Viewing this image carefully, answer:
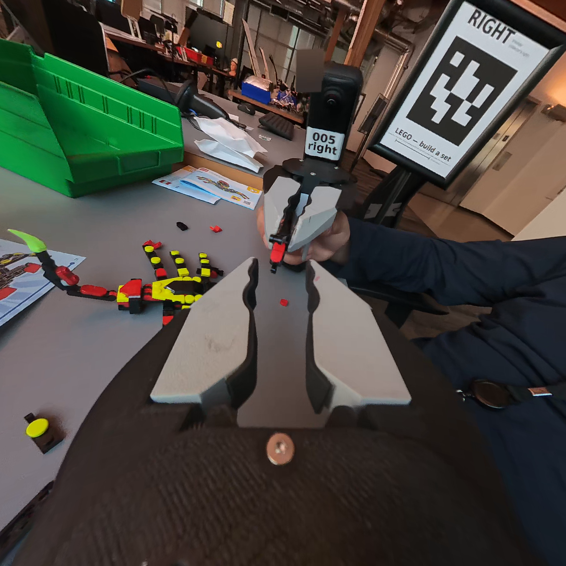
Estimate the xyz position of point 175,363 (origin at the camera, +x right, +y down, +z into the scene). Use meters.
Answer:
(-0.032, 0.025, 0.072)

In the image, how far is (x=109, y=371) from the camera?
0.16 metres

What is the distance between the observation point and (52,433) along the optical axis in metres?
0.13

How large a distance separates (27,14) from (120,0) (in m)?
3.49

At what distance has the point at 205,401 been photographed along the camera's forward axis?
0.208ft

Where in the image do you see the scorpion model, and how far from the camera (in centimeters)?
(159, 291), 19.7 centimeters

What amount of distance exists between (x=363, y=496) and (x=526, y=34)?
0.83 m

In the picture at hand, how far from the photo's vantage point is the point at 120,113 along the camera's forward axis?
0.41m

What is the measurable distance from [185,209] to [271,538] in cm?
38.0

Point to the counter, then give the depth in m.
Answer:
[92,352], 0.166 m

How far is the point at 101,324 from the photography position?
183 millimetres

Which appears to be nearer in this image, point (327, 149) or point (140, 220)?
point (327, 149)

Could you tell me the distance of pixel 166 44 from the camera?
10.198 ft

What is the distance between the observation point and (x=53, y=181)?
27.9 centimetres

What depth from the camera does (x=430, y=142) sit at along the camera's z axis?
60.0cm

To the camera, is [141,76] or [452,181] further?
[141,76]

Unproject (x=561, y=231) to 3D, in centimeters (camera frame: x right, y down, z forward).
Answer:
(265.9, -48.9, 227.0)

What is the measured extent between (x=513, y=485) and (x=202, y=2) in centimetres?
783.8

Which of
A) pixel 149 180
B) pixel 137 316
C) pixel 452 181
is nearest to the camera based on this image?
pixel 137 316
